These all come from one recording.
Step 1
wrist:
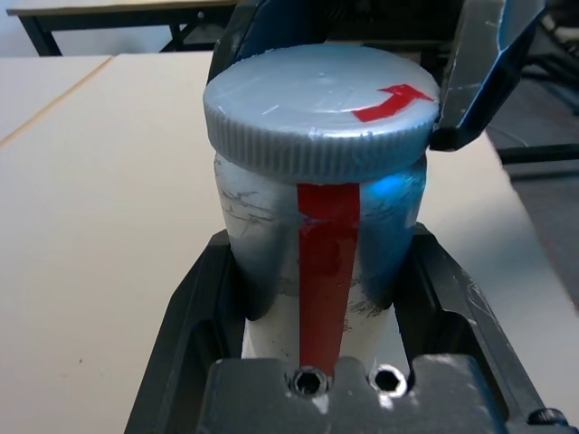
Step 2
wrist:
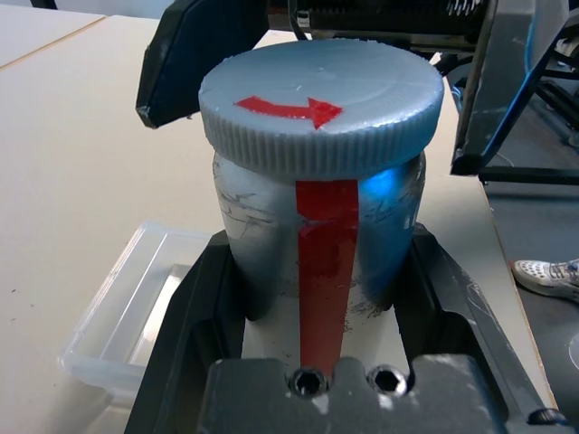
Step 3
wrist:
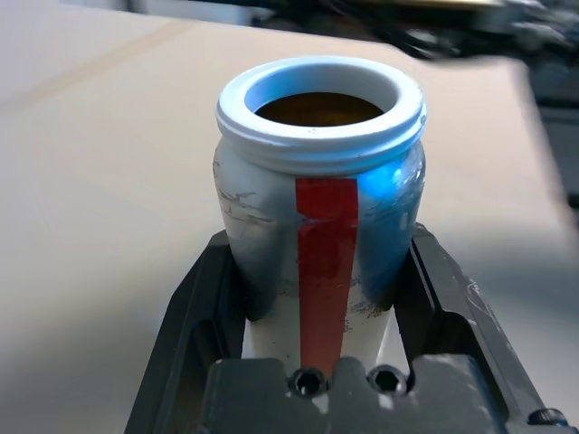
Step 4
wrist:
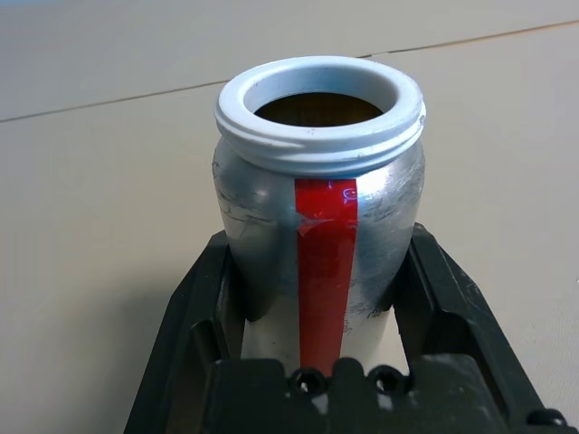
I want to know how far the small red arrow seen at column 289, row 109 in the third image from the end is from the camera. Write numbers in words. Seven centimetres.
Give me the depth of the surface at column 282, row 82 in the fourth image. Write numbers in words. Nine centimetres.
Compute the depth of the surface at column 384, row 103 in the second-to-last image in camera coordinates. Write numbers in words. Nine centimetres.
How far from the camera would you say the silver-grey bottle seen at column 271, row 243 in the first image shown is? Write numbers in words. Eight centimetres.
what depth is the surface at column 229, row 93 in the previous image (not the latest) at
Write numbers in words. Eight centimetres.
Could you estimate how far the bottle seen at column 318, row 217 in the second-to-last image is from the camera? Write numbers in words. Seven centimetres.
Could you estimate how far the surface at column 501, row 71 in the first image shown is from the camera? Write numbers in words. Eight centimetres.
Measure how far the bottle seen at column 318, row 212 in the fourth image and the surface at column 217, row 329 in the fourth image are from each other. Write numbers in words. Three centimetres.
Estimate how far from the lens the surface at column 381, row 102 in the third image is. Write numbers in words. Nine centimetres.
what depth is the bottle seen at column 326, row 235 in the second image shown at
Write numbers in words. Seven centimetres.
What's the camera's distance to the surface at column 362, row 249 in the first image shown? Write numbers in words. Eight centimetres.
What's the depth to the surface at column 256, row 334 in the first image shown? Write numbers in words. Eleven centimetres.
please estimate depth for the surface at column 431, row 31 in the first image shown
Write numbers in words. Thirteen centimetres.
